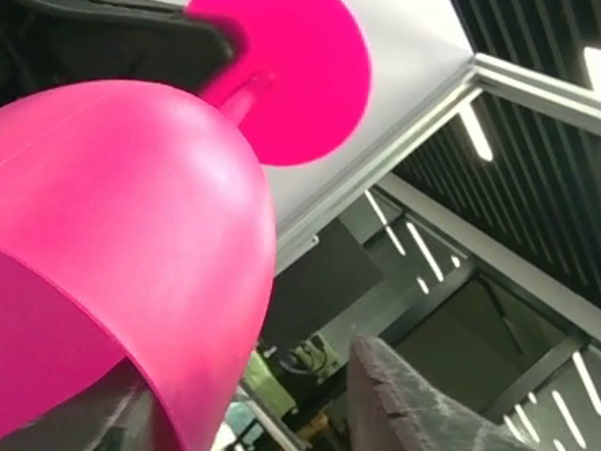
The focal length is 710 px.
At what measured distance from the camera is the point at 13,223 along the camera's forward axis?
11.5 centimetres

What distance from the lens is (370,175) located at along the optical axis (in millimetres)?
903

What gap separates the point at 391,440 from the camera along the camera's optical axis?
0.090 m

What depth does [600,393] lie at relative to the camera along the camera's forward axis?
157.76 inches

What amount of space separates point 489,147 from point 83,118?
12.974 feet

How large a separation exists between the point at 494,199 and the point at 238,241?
4.177 m

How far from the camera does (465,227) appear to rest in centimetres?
450.5

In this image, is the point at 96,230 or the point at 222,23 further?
the point at 222,23

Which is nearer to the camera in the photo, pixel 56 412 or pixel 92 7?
pixel 56 412

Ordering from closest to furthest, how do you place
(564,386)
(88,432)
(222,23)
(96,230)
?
1. (88,432)
2. (96,230)
3. (222,23)
4. (564,386)

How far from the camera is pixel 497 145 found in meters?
3.915

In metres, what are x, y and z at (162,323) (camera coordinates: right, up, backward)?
(-0.024, -0.017, -0.119)

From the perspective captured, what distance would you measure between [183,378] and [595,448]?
14.146 feet

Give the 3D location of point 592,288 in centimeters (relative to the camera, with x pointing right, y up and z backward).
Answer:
(167.7, -37.0, -409.4)

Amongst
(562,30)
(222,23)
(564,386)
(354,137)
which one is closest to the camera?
(222,23)

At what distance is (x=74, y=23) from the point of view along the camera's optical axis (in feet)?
0.864

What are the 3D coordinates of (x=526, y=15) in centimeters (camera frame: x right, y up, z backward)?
(91.7, 85.2, -291.8)

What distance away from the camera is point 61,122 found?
141mm

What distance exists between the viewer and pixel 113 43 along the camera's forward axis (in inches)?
10.17

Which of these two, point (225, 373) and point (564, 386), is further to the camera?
point (564, 386)

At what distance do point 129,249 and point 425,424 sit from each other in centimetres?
6.0

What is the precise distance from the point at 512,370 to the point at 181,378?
14.204 feet

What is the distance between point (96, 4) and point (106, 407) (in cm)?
20.5
